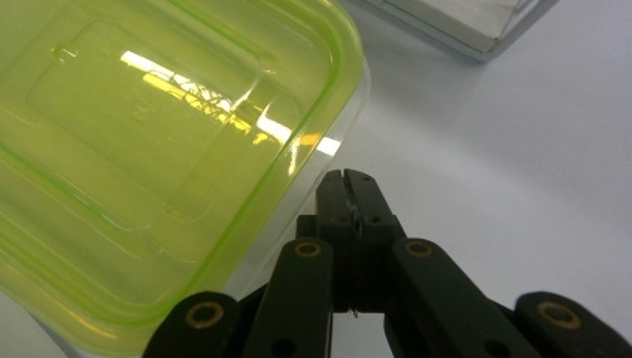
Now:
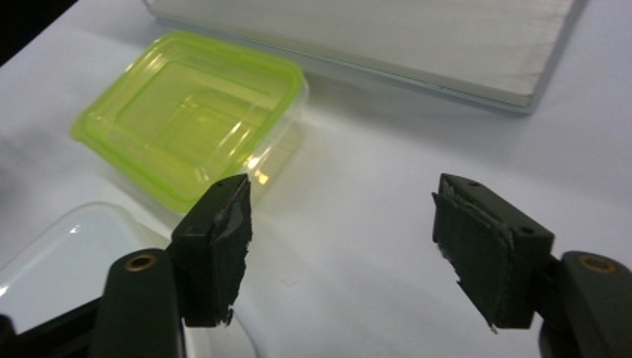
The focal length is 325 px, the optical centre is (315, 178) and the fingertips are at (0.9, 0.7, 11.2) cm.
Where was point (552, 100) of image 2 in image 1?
[513, 46]
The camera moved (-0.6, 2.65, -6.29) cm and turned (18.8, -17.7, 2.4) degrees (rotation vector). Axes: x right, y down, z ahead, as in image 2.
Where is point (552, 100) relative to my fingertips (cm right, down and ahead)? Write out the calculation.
In image 1: (513, 46)
Lens distortion: small
Without the rotation = (513, 46) rotated by (-18.8, 17.7, -2.4) degrees = (653, 129)
Disparity in x = 653 − 552 = 101 px
Pixels from centre = 653 − 315 = 338 px
Depth = (focal length × move right − pixels from centre × move ahead) ÷ disparity = (325 × (-0.6) − 338 × (-6.29)) ÷ 101 = (-195 − (-2126.02)) ÷ 101 = 1931.02 ÷ 101 = 19.1 cm
Right of the camera = (x − centre x) × depth ÷ focal length = (552 − 315) × 19.1 ÷ 325 = 13.9 cm
Down from the camera = (y − centre y) × depth ÷ focal length = (100 − 178) × 19.1 ÷ 325 = -4.6 cm
Offset = (right, down, depth) − fingertips = (13.9, -4.6, 19.1) − (0.9, 0.7, 11.2) = (13.0, -5.3, 7.9) cm
Between the fingers? no
